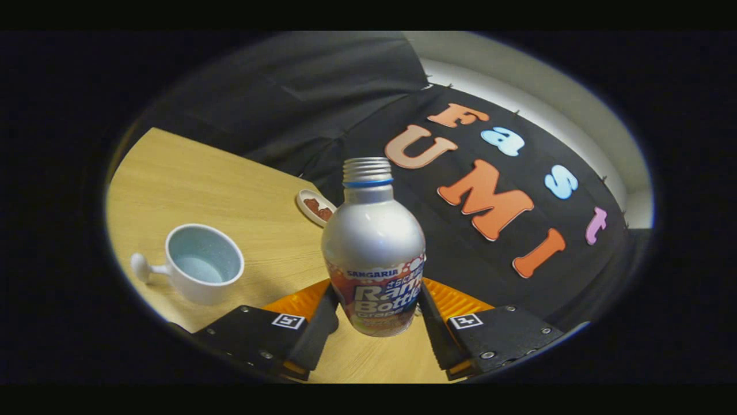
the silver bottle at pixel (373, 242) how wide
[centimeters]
Approximately 5.8 centimeters.
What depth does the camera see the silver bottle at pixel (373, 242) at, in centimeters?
Approximately 9.2 centimeters.
